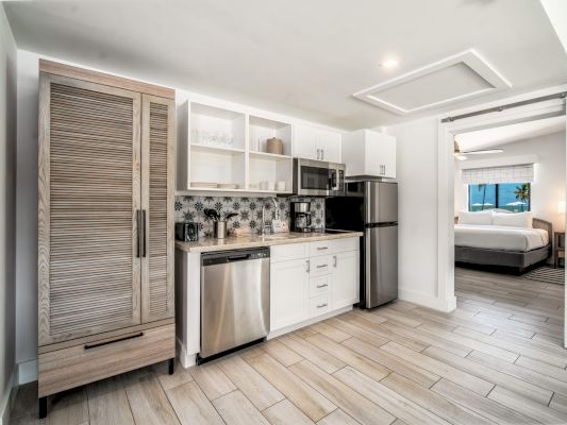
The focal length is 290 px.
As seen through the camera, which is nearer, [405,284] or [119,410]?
[119,410]

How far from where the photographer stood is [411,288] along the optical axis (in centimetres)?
380

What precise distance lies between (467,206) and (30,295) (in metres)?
9.58

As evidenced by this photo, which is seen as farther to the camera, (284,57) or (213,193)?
(213,193)

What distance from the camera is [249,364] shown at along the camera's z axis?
2307 mm

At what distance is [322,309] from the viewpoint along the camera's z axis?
3078 mm

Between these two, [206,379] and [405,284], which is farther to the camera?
[405,284]

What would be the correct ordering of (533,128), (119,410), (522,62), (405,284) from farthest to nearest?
(533,128) > (405,284) > (522,62) > (119,410)

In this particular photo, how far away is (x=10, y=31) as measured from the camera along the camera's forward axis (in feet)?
6.19

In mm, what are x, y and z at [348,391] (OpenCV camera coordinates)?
(446, 1228, 1961)

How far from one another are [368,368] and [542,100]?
293 centimetres

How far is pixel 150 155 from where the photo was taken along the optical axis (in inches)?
82.2

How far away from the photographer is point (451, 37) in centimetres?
191

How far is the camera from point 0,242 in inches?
64.6

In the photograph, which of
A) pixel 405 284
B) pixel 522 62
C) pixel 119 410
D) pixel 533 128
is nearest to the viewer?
pixel 119 410

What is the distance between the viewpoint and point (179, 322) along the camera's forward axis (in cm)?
243

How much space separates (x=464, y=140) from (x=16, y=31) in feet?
23.9

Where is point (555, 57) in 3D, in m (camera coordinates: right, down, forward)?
(2.08, -1.18, 2.15)

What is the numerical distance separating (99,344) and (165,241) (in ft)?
2.52

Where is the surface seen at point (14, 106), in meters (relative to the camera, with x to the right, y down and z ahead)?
(-1.88, -0.74, 2.05)

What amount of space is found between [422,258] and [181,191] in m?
3.03

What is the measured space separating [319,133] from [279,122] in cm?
60

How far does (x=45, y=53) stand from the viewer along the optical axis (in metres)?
2.21
